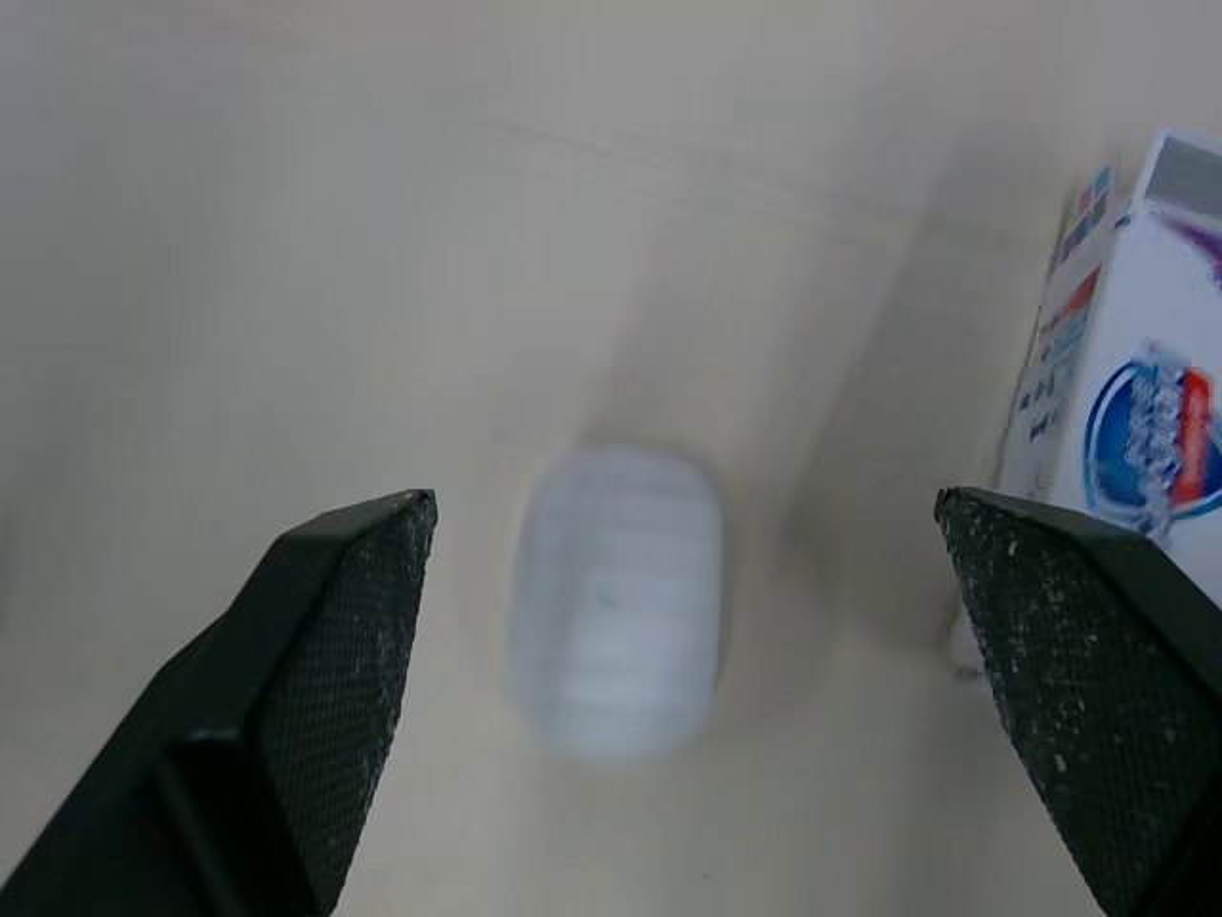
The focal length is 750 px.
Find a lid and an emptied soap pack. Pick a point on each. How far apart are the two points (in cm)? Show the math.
Lid: pixel (615, 600), depth ~ 14.7 cm
Emptied soap pack: pixel (1146, 423), depth ~ 13.9 cm
Offset in the image plane ~ 10.6 cm
Depth offset = 14.7 - 13.9 = 0.8 cm
Straight-line distance = sqrt(offset in the image plane**2 + depth offset**2) = sqrt(10.6**2 + 0.8**2) = 10.6 cm
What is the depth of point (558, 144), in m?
0.18
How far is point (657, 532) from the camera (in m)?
0.15
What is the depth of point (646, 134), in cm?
17.7
